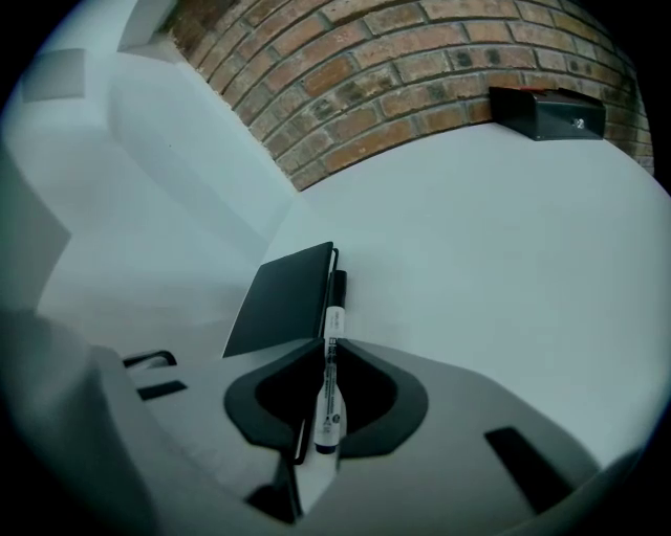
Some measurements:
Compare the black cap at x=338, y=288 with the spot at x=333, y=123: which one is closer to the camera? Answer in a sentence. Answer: Of the two, the black cap at x=338, y=288 and the spot at x=333, y=123, the one nearest the camera is the black cap at x=338, y=288.
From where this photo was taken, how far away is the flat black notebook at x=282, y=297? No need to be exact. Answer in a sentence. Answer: The distance between the lens and the flat black notebook at x=282, y=297 is 170mm.
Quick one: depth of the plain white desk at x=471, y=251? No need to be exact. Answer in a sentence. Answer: The depth at the plain white desk at x=471, y=251 is 106mm.
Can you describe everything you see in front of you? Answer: I'm looking down at a plain white surface with my gripper's jaws at the bottom of the view. A white marker with a black cap is between the jaws, beside a flat black item that looks like a notebook. Further back there is a dark box near a brick wall, with pale surfaces to the left.
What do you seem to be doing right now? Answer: I seem to be picking up or placing a marker next to a black notebook-like item.
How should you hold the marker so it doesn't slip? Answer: Grip it gently but firmly around the middle of its barrel, and avoid pulling on the cap.
